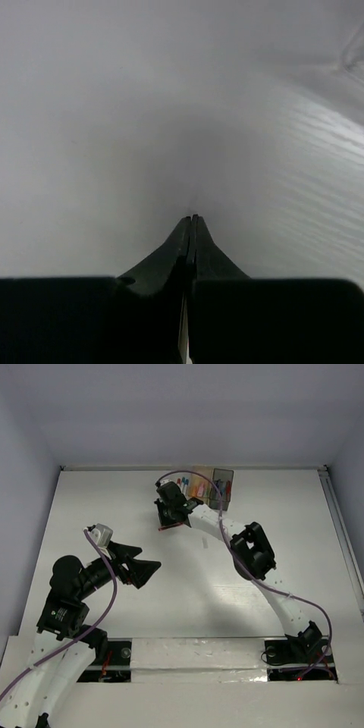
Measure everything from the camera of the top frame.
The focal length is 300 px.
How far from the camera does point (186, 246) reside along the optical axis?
10.2 centimetres

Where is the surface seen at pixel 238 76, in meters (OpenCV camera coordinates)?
(0.027, -0.049, 0.139)

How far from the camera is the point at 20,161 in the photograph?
0.175 meters

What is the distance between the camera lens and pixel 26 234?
0.181 m

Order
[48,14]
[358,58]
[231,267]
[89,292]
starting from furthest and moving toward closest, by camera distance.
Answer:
1. [48,14]
2. [358,58]
3. [231,267]
4. [89,292]

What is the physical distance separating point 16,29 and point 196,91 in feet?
0.339

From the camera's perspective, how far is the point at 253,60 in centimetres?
13.6

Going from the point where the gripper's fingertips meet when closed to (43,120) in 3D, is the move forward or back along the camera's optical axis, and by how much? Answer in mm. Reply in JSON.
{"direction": "forward", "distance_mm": 19}

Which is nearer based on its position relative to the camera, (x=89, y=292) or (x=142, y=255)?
(x=89, y=292)

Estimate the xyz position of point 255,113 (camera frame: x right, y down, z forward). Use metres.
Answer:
(0.035, -0.032, 0.139)

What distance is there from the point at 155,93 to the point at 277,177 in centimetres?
7.2

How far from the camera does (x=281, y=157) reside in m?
0.139

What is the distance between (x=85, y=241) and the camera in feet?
0.565

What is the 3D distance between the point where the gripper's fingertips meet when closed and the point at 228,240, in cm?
2.1

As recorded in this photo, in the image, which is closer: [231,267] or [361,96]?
[231,267]

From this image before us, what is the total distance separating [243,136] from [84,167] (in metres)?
0.086

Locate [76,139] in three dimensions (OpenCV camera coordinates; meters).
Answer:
(-0.056, -0.022, 0.164)

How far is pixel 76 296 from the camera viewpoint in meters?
0.033

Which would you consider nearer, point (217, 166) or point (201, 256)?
point (201, 256)

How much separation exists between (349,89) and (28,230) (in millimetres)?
186

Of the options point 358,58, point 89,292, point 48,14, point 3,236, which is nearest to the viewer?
point 89,292

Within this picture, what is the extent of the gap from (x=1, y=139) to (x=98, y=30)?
3.28 inches

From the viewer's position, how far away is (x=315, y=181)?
5.38 inches

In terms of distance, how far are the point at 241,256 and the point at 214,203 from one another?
31 millimetres

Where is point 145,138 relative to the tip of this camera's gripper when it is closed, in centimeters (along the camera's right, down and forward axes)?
(-2.4, -4.2, 0.6)

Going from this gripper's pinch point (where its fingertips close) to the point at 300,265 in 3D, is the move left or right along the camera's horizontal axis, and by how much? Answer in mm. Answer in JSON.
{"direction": "right", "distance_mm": 53}

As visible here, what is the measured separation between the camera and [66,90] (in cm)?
16.2
